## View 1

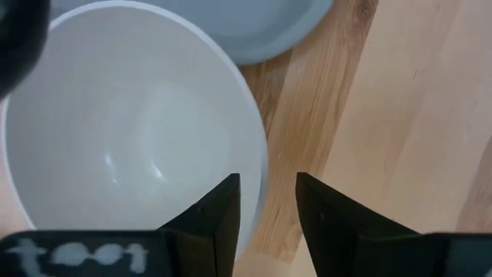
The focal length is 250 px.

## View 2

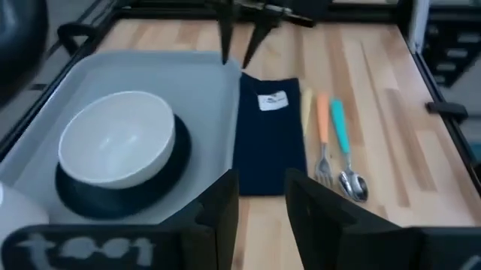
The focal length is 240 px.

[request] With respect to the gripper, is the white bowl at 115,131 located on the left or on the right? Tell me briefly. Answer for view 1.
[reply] Confirmed: left.
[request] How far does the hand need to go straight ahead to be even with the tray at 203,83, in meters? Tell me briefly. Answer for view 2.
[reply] 0.399 m more.
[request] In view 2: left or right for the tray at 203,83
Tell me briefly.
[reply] It's left for the tray at 203,83.
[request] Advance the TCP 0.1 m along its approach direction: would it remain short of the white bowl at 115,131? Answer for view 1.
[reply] no
